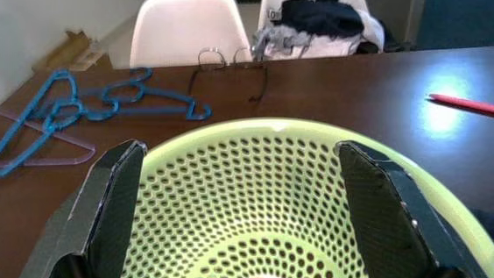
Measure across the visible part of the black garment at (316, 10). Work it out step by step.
True span ≈ 20.5 cm
Edges: (282, 7), (360, 16)
Span in the image = √((360 - 282)² + (16 - 7)²) = 79 px
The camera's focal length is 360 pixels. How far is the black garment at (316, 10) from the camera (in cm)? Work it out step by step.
Distance from the camera = focal length × true span / span in the image = 360 × 20.5 / 79 = 93.4 cm
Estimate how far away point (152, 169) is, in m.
0.347
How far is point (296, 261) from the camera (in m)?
0.331
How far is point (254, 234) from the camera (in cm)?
36.1
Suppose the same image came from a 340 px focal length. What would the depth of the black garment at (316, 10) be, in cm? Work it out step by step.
Distance from the camera = focal length × true span / span in the image = 340 × 20.5 / 79 = 88.2 cm
